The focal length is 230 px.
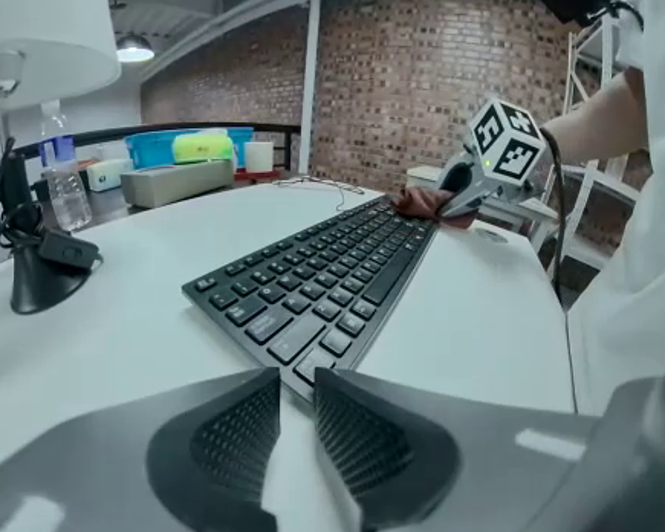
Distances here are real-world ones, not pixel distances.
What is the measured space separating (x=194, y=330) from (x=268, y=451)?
92 mm

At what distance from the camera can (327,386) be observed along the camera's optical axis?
0.328 ft

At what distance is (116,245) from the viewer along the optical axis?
21.7 cm

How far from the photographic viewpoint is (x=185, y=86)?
9.182 ft

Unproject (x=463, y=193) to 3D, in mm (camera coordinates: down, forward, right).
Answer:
(-110, 331, 206)

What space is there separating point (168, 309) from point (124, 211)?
1.119 feet

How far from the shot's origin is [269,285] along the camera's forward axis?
16.4cm

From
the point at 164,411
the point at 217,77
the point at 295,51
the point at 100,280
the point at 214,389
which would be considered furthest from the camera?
the point at 217,77

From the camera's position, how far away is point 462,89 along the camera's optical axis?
1416 millimetres

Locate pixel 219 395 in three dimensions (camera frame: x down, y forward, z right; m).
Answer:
(0.050, 0.075, -0.042)

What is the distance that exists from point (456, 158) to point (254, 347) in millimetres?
403

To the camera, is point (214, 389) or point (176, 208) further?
point (176, 208)

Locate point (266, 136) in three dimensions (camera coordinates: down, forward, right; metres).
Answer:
(-1.491, 2.349, -0.727)

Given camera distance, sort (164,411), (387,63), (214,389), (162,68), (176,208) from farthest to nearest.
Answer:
(162,68), (387,63), (176,208), (214,389), (164,411)

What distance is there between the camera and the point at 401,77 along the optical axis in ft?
5.180

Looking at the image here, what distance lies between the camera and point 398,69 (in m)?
1.559

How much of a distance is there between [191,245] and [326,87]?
2.378 meters

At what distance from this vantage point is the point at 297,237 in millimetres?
235

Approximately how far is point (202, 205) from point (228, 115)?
10.618 feet

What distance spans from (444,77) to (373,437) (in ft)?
7.317

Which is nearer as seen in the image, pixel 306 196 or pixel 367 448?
pixel 367 448

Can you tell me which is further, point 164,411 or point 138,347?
point 138,347

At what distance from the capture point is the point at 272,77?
2.122m
